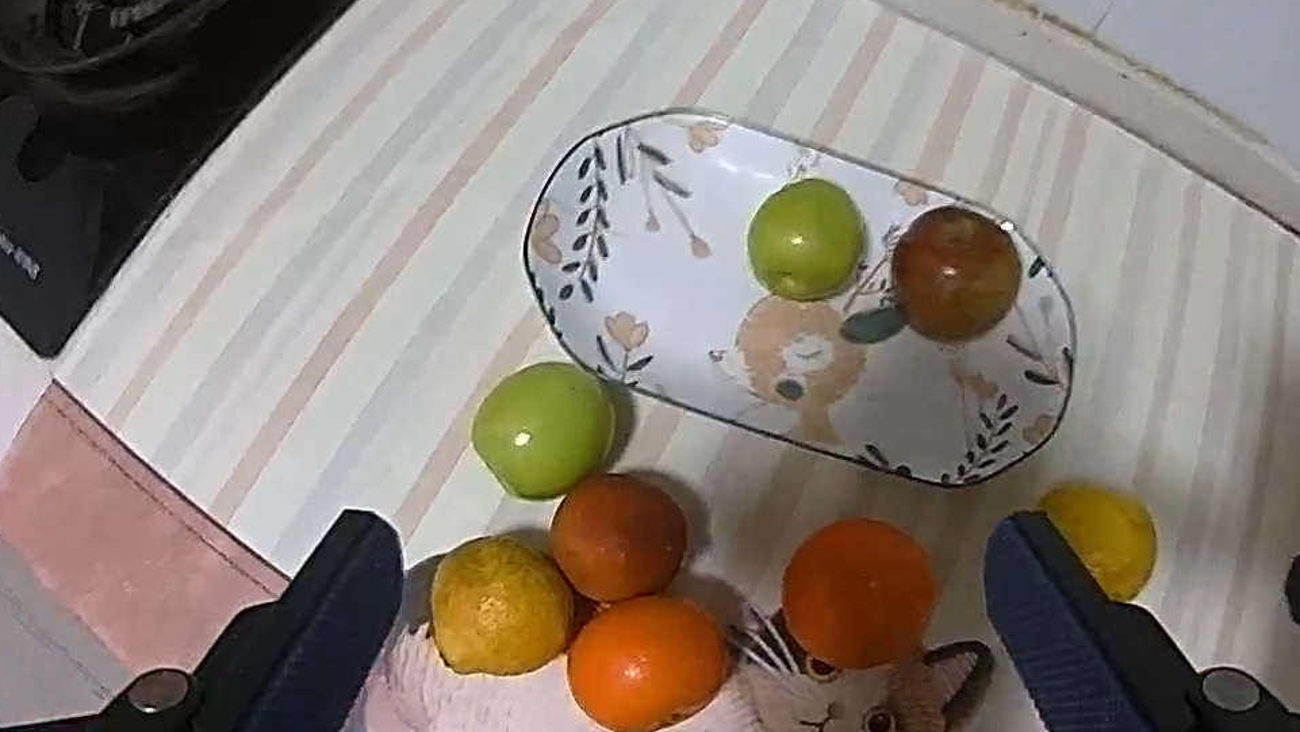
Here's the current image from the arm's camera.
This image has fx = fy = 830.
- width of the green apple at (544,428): 5.8 centimeters.
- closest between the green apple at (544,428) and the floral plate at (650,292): The green apple.
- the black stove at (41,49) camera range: 41.0 centimeters.
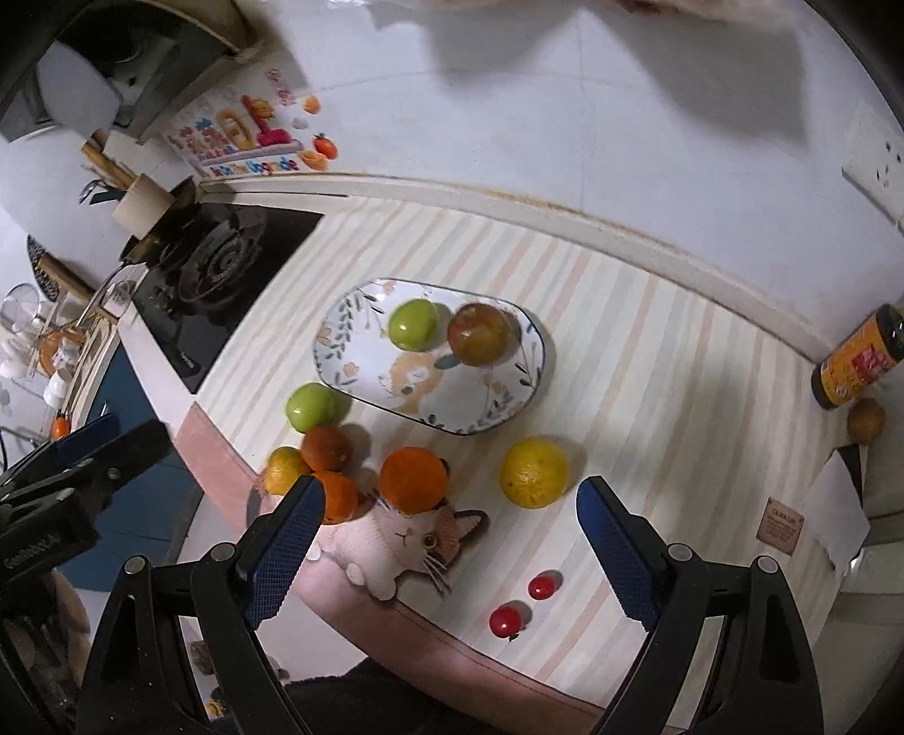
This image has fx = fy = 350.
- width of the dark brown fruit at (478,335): 6.3 centimeters.
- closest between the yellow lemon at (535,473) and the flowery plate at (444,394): The yellow lemon.
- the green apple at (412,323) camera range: 35.9 centimeters.
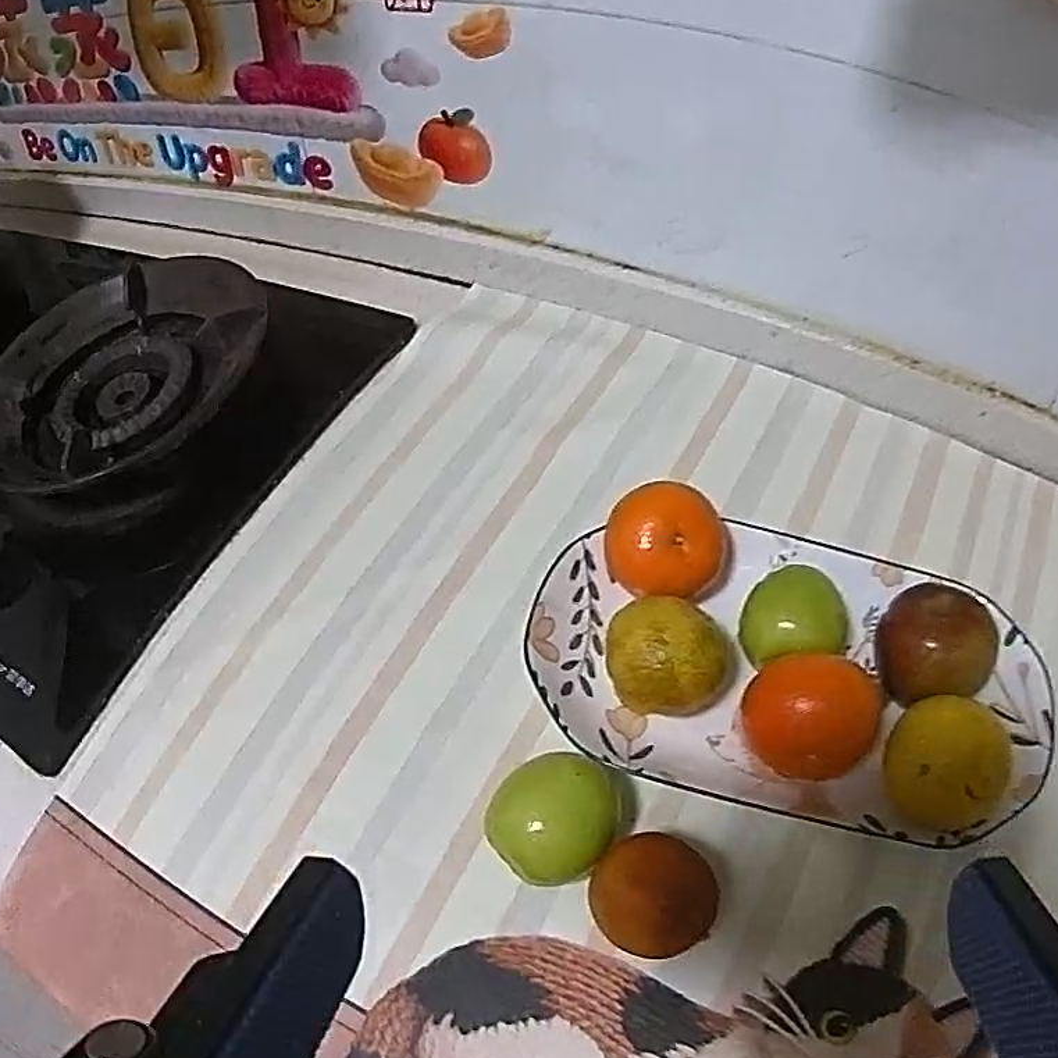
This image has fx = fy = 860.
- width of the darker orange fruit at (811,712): 6.2 centimeters.
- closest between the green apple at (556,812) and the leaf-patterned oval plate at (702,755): The green apple.
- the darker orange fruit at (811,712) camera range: 36.8 centimeters.
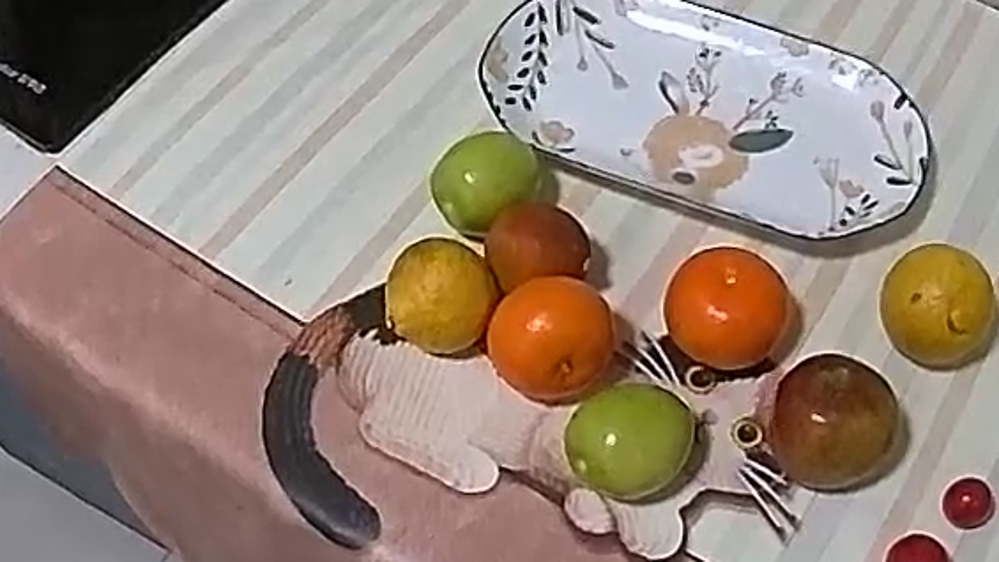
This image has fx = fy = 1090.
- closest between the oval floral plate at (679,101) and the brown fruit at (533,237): The brown fruit.
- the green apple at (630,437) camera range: 49.8 centimeters.
